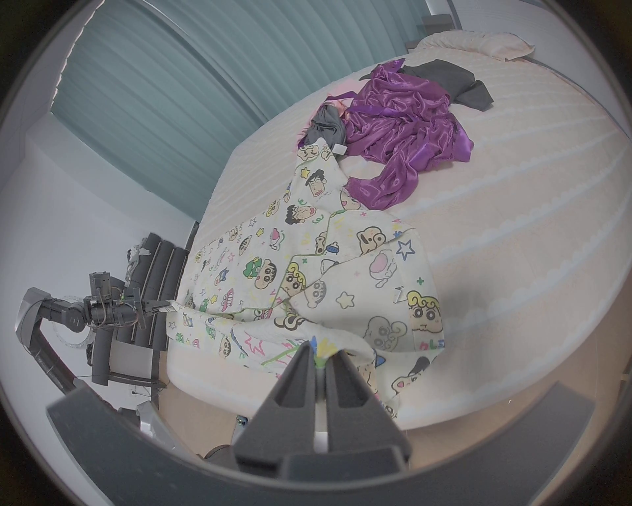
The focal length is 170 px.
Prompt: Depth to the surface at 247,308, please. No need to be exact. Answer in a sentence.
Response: From where the picture was taken, the surface at 247,308 is about 27 centimetres away.

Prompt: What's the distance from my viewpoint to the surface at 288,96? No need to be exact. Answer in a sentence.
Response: The distance between the lens and the surface at 288,96 is 107 centimetres.

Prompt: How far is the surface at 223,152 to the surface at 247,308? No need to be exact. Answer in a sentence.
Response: The surface at 223,152 and the surface at 247,308 sit about 178 centimetres from each other.

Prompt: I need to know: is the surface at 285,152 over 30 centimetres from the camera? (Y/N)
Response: Y

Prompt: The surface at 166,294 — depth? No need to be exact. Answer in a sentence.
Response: The surface at 166,294 is at a depth of 143 centimetres.

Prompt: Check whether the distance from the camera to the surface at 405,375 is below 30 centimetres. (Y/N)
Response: Y

